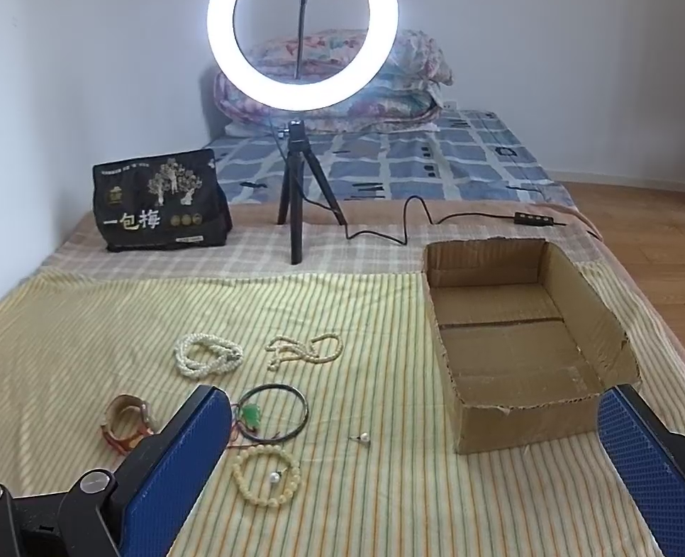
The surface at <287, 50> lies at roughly 119.5 centimetres from the camera.
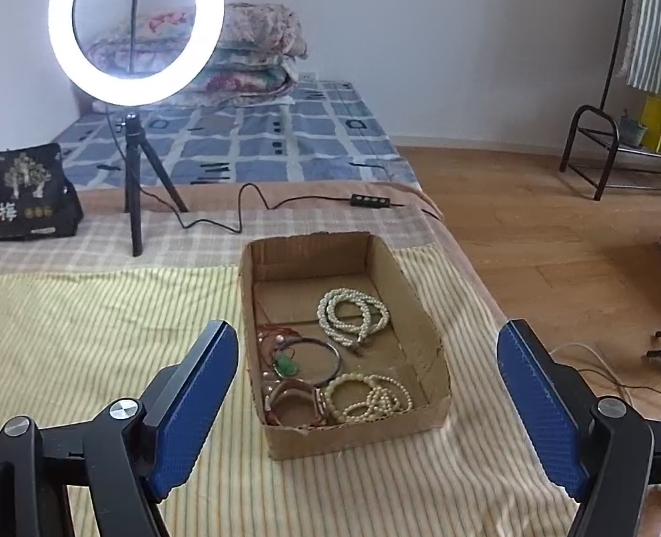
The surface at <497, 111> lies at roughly 181.5 centimetres from the camera.
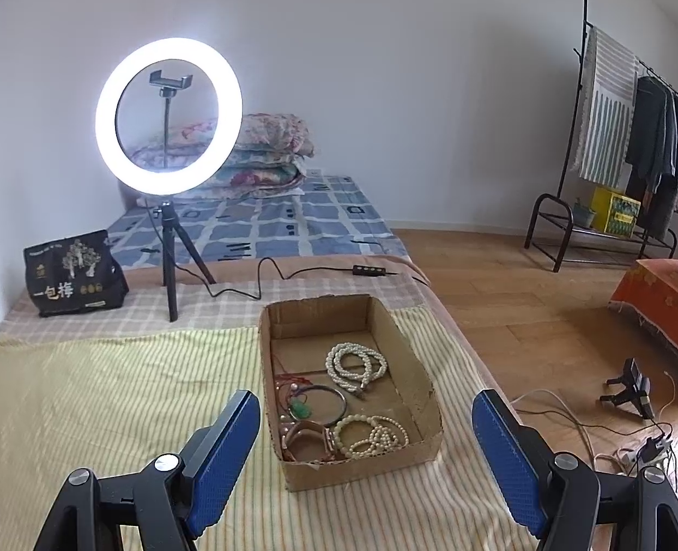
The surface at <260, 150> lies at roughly 117.4 centimetres from the camera.
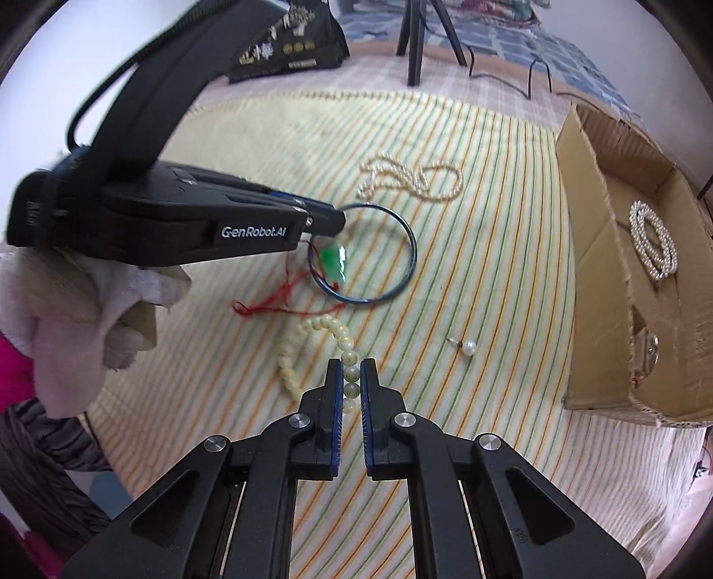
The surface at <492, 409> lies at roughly 13.0 centimetres from the camera.
